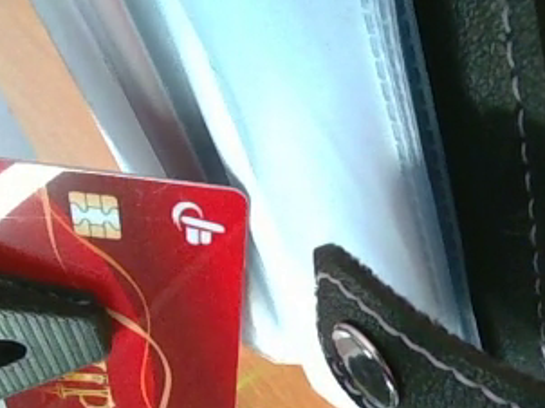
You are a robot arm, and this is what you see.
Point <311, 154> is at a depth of 0.092 metres.
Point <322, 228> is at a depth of 0.101 metres.
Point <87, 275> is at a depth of 0.143 metres.
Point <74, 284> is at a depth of 0.145 metres.
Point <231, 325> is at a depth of 0.144 metres.
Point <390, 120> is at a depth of 0.071 metres.
